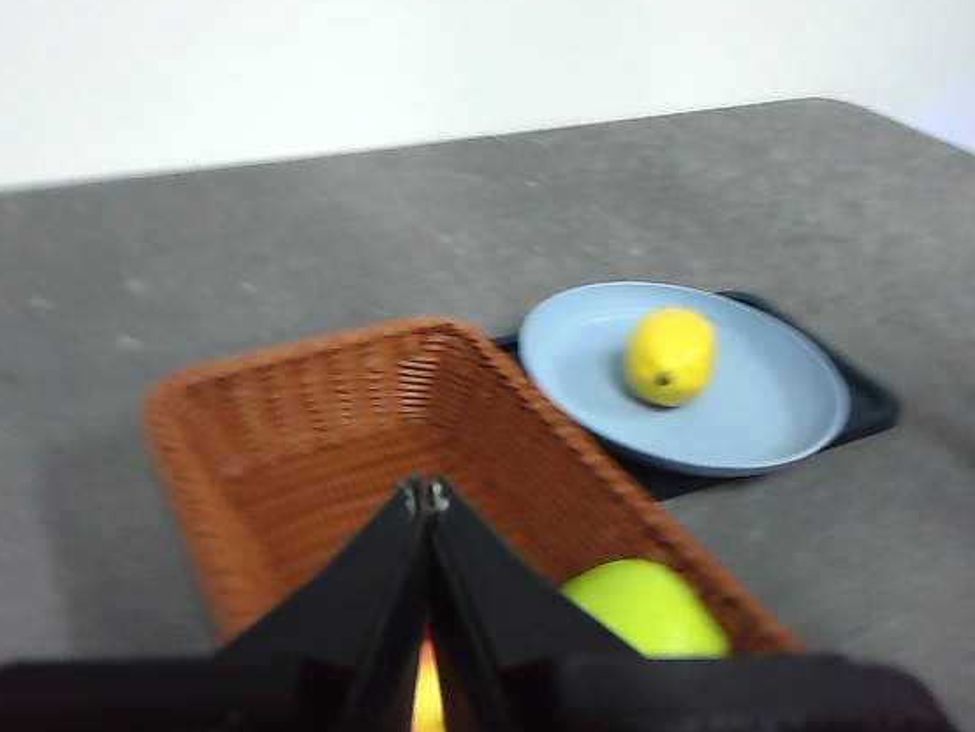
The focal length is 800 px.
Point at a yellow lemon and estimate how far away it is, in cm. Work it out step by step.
Position in the image: (673, 358)
Opposite edges: (670, 308), (670, 407)
Span in the image = 407 - 308 = 99 px
True span ≈ 6.4 cm
Depth = focal length · true span / span in the image = 800 · 6.4 / 99 = 51.7 cm
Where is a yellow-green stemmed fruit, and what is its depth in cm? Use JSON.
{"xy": [645, 607], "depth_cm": 30.1}
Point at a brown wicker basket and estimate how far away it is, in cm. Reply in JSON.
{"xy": [308, 428], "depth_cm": 45.9}
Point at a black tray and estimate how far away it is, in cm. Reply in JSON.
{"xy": [861, 403], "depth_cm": 54.0}
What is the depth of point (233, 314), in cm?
58.7
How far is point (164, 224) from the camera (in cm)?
69.1
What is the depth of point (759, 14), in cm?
99.2
